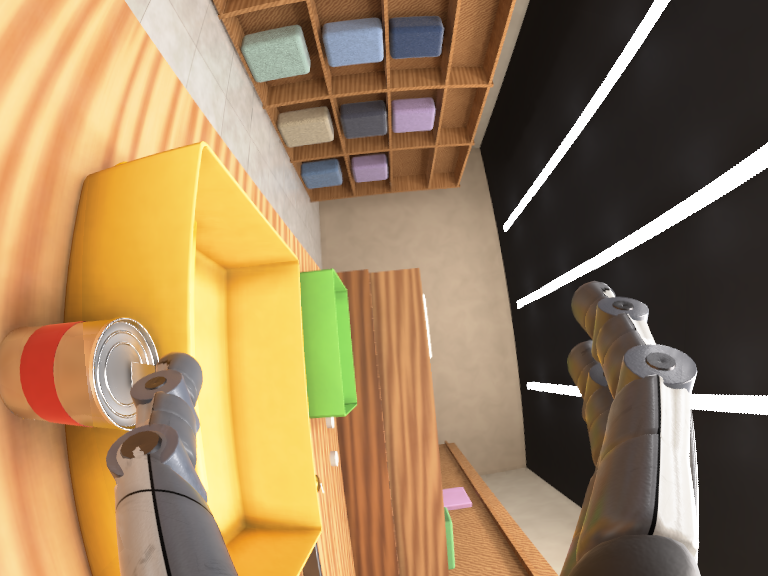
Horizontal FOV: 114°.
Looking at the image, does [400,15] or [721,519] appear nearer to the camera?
[721,519]

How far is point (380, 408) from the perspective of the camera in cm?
135.1

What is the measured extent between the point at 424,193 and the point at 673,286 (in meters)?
5.135

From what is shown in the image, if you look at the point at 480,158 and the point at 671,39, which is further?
the point at 480,158

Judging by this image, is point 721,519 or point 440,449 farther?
point 440,449

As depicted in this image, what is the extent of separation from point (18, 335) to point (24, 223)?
0.079 metres

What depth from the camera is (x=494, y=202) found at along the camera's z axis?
21.744ft

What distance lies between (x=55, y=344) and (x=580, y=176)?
13.500 feet

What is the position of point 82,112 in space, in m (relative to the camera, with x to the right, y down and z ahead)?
(-0.255, -0.148, 0.230)

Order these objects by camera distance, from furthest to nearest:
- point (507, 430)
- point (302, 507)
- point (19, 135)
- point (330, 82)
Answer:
point (507, 430), point (330, 82), point (302, 507), point (19, 135)

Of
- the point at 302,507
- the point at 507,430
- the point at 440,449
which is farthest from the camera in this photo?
the point at 507,430

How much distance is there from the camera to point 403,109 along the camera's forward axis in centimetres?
397.4

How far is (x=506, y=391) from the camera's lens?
20.113 ft

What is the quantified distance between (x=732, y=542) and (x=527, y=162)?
4825 mm

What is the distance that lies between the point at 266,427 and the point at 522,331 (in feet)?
19.342

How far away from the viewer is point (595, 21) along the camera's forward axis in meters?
2.451

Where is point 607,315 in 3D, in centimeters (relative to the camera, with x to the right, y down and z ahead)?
(6.2, 0.8, 9.4)

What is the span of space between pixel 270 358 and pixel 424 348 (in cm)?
101.0

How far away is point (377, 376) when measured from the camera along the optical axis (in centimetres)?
137.5

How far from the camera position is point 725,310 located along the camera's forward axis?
5.610 ft

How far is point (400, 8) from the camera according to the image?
2.793 m

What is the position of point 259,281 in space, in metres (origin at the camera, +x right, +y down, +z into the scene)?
(-0.175, -0.009, 0.522)

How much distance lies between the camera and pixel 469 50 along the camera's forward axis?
336.6 cm
